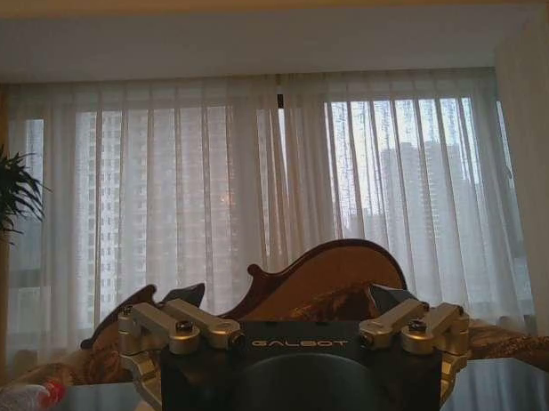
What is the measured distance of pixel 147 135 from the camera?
2488mm

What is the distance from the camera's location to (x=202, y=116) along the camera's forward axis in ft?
8.30

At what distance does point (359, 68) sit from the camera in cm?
232.6

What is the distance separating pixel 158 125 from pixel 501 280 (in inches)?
105.14

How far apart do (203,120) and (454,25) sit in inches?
65.30

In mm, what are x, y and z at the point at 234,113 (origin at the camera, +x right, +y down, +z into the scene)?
(-291, -673, 2546)

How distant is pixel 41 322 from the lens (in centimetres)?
227.8

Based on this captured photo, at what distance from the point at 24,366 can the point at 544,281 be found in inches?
125.14

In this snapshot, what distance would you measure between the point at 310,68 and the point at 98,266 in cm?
194.6

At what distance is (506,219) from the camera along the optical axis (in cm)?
249.4

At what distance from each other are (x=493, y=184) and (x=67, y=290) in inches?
121.64

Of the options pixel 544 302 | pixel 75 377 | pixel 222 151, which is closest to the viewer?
pixel 75 377

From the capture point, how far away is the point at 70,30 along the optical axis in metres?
1.78

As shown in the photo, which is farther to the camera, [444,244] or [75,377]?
[444,244]

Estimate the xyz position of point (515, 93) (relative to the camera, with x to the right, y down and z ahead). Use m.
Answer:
(1.370, -0.635, 1.977)

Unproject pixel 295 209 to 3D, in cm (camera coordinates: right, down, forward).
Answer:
(15.2, 2.9, 246.9)

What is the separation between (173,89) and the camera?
2.54m

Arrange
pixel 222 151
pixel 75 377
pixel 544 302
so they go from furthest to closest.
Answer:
pixel 222 151 → pixel 544 302 → pixel 75 377

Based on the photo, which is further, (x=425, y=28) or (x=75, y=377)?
(x=425, y=28)

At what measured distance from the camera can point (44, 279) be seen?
7.614 feet

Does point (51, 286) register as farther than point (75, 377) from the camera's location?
Yes

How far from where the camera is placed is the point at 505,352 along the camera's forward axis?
0.93m

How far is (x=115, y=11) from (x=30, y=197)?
3.659 ft
